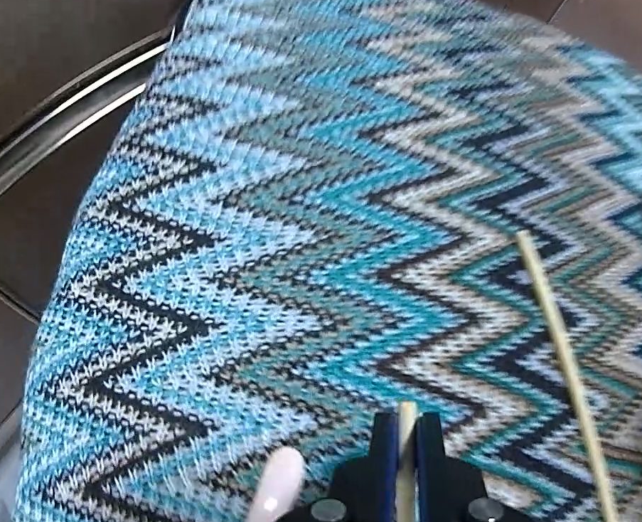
depth order the zigzag-knit cloth at pixel (286, 230) vs the surface at (142, 483) - farther: the zigzag-knit cloth at pixel (286, 230)
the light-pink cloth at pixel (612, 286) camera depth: not in this picture
the surface at (143, 64) distance from the surface at (514, 365): 0.325 m
